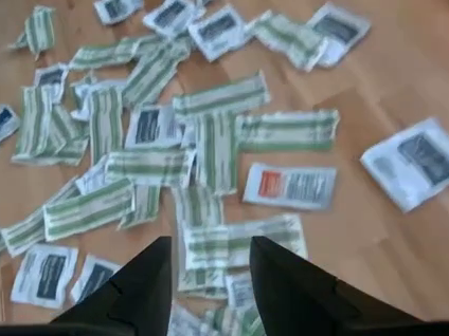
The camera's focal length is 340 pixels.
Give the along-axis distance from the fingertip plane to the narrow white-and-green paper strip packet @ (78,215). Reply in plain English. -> Along where the gripper points, the separation between its tips and the narrow white-and-green paper strip packet @ (78,215) is 18.3 centimeters.
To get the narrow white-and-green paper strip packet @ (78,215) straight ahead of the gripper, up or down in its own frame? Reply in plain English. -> For pointing at the narrow white-and-green paper strip packet @ (78,215), the required vertical shift in the tool frame is down.
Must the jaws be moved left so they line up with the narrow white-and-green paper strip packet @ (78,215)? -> Yes.
